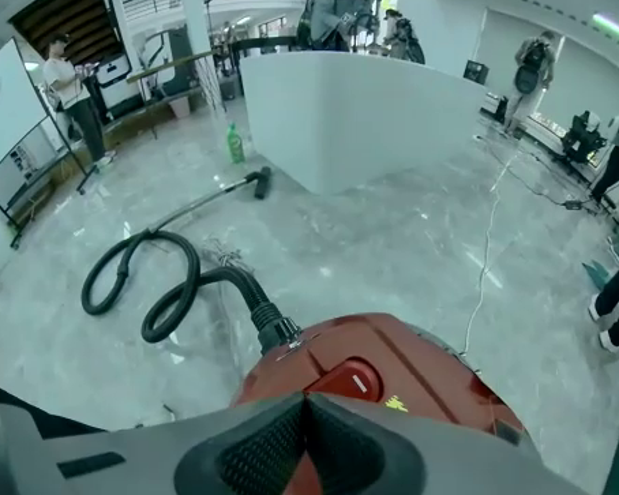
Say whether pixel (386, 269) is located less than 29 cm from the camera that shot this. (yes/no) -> No.
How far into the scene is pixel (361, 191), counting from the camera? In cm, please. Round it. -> About 103 cm.
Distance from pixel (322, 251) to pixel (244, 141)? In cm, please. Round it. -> I get 130 cm.
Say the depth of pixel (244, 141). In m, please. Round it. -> Estimated at 1.58 m.
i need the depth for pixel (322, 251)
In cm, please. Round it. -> It's roughly 78 cm from the lens.
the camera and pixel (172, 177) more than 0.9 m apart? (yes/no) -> Yes.
